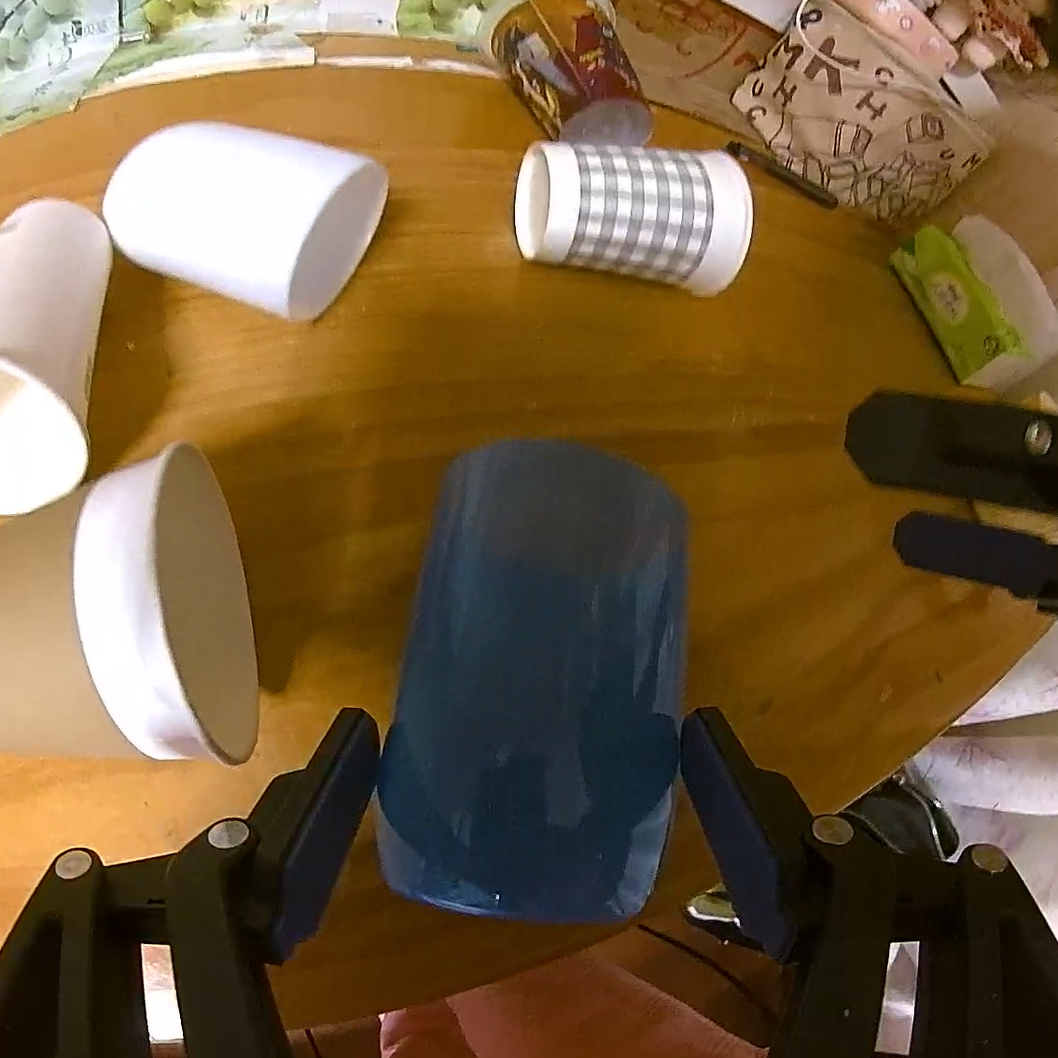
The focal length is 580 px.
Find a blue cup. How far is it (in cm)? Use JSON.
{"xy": [531, 748], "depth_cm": 10.2}
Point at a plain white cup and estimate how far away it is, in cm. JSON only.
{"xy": [277, 227], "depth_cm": 13.1}
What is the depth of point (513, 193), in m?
0.234
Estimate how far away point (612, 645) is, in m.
0.111
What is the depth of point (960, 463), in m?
0.077
